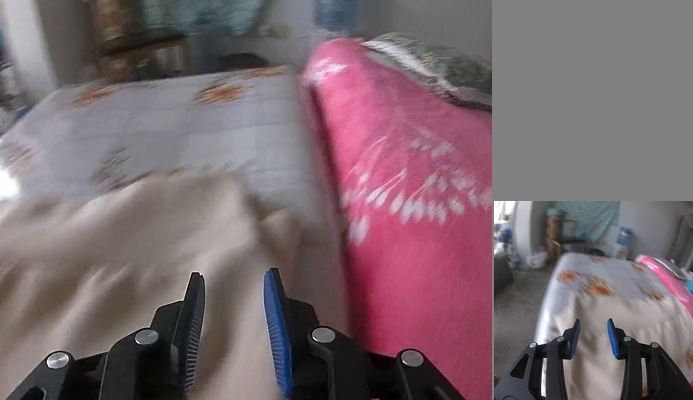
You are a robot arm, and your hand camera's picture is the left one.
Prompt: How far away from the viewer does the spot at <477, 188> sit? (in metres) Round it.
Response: 0.25m.

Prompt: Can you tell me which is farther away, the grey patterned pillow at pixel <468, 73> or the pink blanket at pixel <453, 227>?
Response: The grey patterned pillow.

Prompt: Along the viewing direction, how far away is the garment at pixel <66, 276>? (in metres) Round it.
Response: 0.18m.

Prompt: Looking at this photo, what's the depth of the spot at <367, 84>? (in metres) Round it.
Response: 0.41m.

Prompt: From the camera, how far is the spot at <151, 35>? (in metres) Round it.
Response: 1.27m.

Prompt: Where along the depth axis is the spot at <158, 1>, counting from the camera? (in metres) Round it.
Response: 1.55m.

